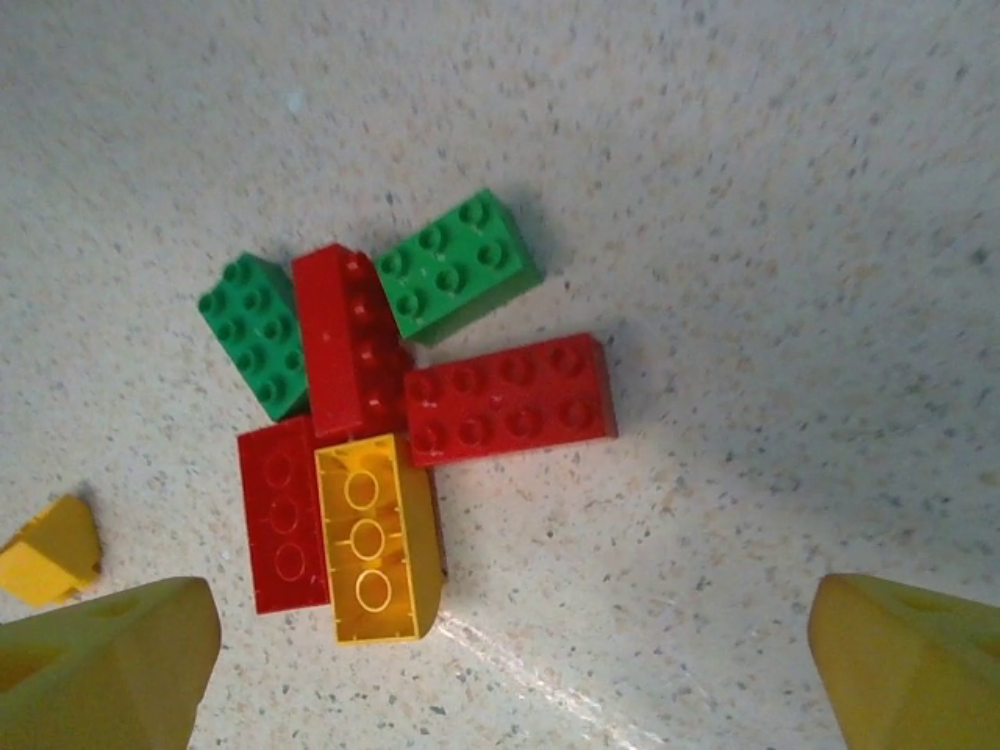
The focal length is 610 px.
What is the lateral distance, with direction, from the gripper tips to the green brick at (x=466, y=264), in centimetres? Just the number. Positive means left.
1.4
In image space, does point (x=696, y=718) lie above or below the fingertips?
below
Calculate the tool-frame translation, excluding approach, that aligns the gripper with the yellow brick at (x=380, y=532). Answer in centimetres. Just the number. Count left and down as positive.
(4.2, 6.1)
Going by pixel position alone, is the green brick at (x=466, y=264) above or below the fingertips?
above
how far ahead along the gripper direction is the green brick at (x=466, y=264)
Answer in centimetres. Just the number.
12.5
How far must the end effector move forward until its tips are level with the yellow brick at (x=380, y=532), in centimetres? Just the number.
9.0
